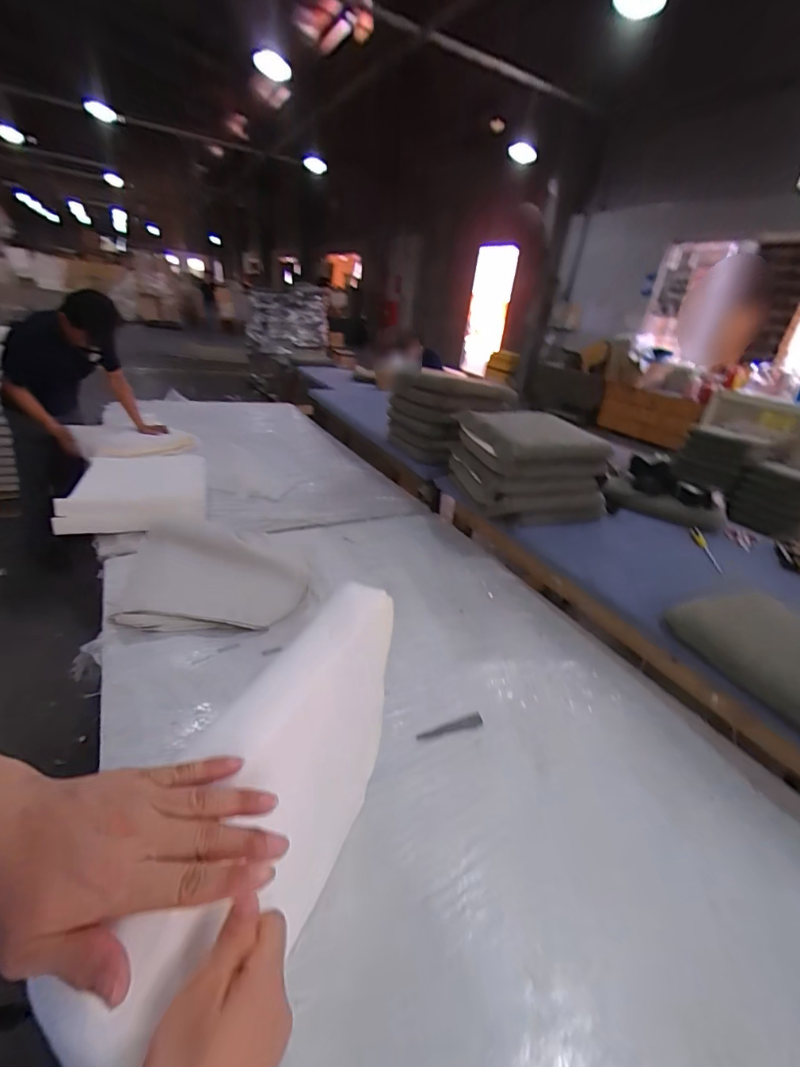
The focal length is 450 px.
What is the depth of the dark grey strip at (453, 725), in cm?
96.3
